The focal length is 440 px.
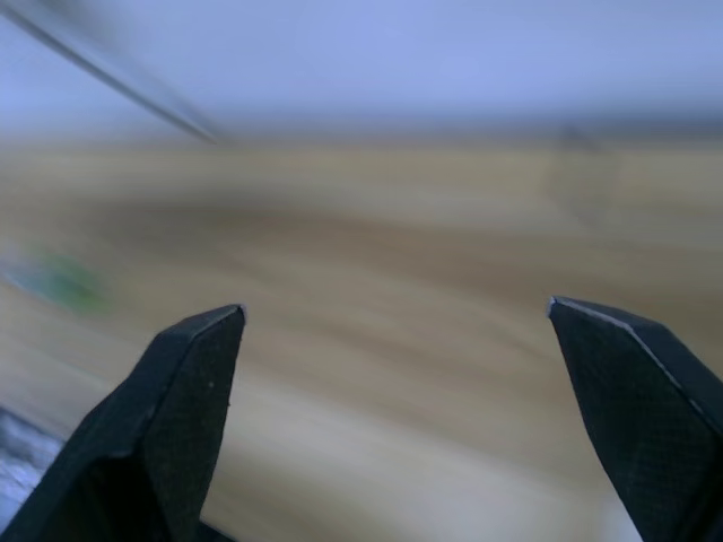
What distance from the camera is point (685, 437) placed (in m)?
0.06

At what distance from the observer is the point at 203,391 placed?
7.6 centimetres

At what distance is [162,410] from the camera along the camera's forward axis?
0.06 meters

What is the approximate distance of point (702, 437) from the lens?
0.06 meters

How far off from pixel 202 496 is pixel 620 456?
0.235 ft

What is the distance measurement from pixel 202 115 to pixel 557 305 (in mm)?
341

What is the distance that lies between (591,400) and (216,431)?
71 mm

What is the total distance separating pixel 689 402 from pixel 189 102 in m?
0.40

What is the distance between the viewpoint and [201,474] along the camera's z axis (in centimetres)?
7.3

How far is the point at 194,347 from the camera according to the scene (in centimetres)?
7.4

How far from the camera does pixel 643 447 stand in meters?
0.07

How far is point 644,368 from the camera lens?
0.227 ft

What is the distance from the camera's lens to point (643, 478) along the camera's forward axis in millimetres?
69

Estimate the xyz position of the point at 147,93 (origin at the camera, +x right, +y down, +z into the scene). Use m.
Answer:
(-0.182, -0.152, 0.371)

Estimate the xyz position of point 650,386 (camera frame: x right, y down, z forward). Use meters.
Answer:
(0.045, 0.018, 0.068)

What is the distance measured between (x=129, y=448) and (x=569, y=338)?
84mm

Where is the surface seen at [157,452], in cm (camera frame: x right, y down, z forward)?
(-2.8, 2.5, 6.0)
